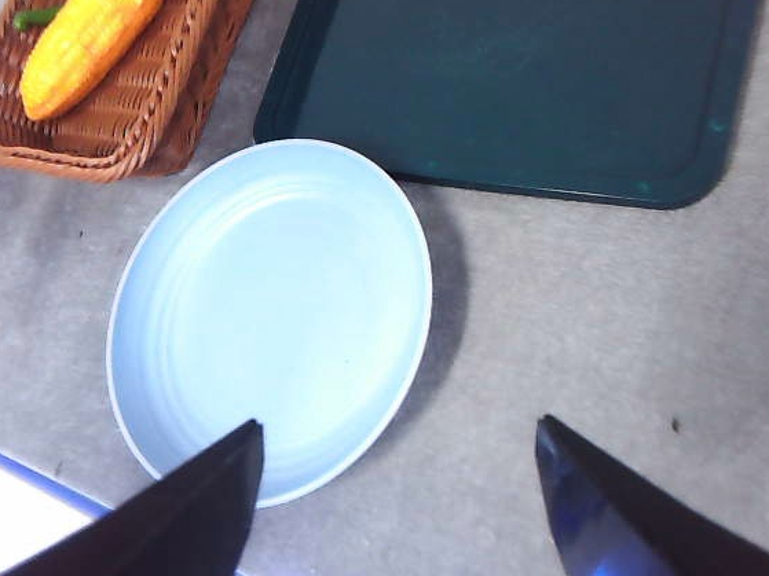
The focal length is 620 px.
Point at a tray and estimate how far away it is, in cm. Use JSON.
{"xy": [526, 76], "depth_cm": 33.0}
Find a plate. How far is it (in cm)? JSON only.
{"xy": [271, 311], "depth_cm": 35.1}
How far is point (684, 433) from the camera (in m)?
0.26
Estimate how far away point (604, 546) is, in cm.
8.9
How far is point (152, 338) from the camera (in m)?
0.36
